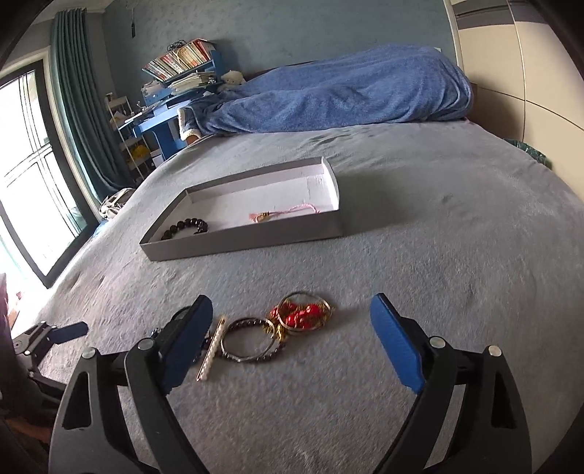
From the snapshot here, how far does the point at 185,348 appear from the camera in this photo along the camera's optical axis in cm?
7.7

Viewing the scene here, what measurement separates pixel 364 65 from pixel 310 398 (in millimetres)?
1173

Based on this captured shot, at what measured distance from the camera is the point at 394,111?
0.694 metres

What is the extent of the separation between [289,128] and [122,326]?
90.3 cm

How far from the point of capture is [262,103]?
887 mm

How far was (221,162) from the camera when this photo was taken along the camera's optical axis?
0.638 metres

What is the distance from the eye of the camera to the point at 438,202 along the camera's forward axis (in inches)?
10.66

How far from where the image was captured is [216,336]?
0.579ft

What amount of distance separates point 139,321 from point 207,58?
177.0cm

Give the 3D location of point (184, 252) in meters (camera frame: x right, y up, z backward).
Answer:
(-0.142, -0.017, -0.282)

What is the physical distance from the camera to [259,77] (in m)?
1.043

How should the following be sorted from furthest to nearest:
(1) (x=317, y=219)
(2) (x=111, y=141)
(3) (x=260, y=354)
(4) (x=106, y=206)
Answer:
(2) (x=111, y=141) > (4) (x=106, y=206) > (1) (x=317, y=219) > (3) (x=260, y=354)

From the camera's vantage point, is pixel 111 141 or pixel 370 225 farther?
pixel 111 141

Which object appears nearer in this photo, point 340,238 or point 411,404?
point 411,404

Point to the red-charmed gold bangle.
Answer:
[305, 312]

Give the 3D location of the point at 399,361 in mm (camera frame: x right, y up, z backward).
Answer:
(44, -49, -72)

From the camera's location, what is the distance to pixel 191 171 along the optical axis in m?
0.647

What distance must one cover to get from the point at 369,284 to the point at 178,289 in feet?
0.706
